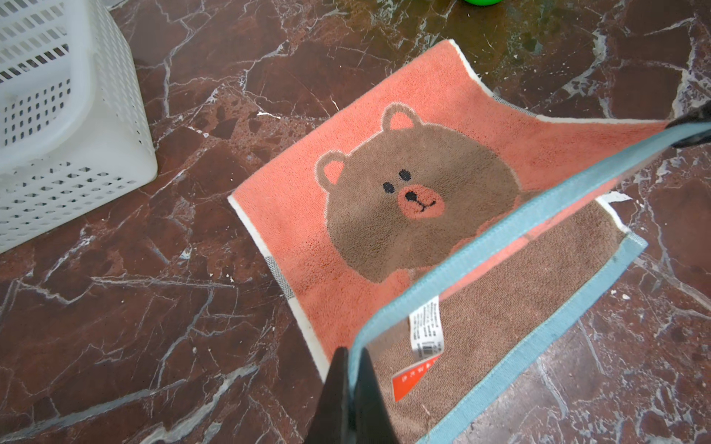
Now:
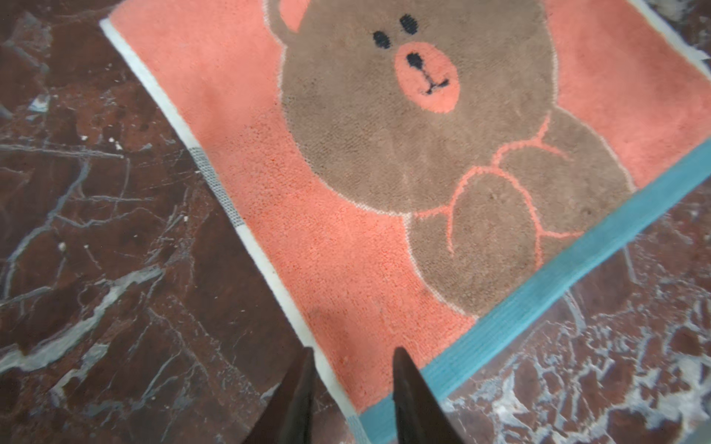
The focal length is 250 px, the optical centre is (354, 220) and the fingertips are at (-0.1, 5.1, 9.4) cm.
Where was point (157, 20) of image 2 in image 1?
[254, 187]
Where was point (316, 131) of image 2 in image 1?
[350, 241]
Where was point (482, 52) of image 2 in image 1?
[456, 182]
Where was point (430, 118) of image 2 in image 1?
[425, 223]
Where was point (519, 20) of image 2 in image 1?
[477, 160]
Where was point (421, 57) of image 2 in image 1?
[415, 193]
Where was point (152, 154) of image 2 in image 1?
[252, 284]
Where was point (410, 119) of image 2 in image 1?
[411, 228]
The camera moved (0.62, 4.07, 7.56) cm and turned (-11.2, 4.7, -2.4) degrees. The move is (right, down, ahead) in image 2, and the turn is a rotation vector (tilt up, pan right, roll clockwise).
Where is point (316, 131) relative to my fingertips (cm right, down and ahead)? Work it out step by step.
Same point in image 1: (350, 241)
Lens distortion: small, but non-square pixels can throw off triangulation
Depth ≈ 14.2 cm
Right of the camera ≈ -2.1 cm
Down from the camera ≈ -4.7 cm
From the fingertips = (right, down, depth) - fingertips = (-2.1, -4.7, 14.2) - (-0.1, 5.1, 9.4) = (-2.0, -9.8, 4.8) cm
Between the fingers? no
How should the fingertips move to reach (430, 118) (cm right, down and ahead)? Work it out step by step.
Same point in image 1: (425, 223)
Lens distortion: small, but non-square pixels can throw off triangulation
Depth ≈ 14.1 cm
Right of the camera ≈ 4.3 cm
Down from the camera ≈ -5.4 cm
From the fingertips = (right, down, depth) - fingertips = (4.3, -5.4, 14.1) - (-0.1, 5.1, 9.4) = (4.4, -10.5, 4.7) cm
Between the fingers? no
